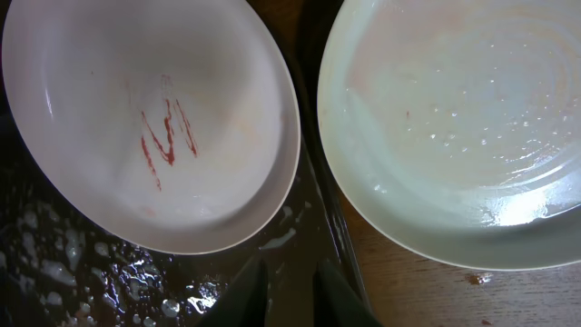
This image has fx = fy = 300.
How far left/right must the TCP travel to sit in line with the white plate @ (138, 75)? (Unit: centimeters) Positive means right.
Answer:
-9.7
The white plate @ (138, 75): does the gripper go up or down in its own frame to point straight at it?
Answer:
up
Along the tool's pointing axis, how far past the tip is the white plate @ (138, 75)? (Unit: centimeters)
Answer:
12.2
